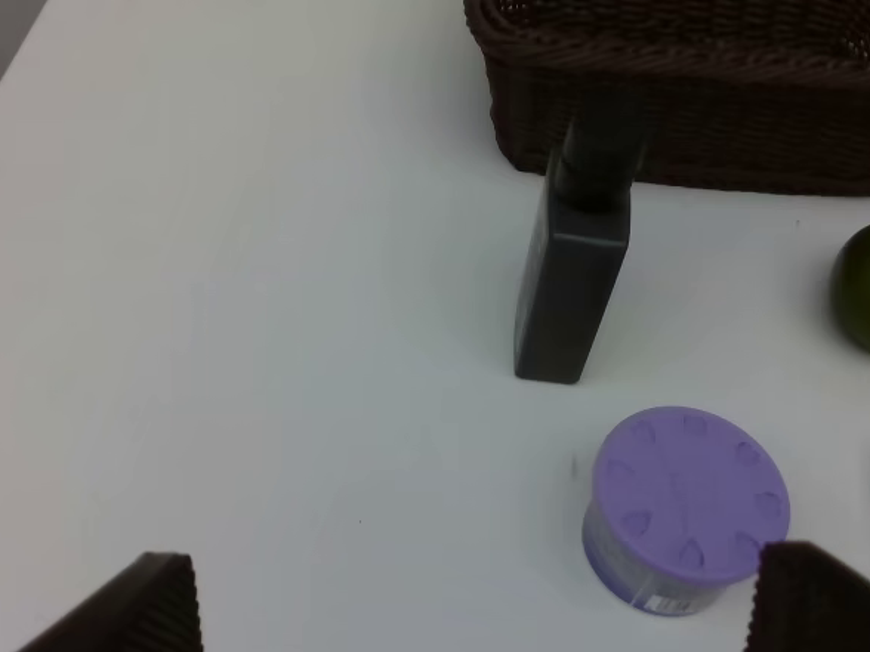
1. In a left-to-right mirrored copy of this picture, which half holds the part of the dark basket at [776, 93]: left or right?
left
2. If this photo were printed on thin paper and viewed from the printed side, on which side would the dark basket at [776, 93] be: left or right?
right
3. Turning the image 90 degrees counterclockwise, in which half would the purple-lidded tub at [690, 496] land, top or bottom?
top
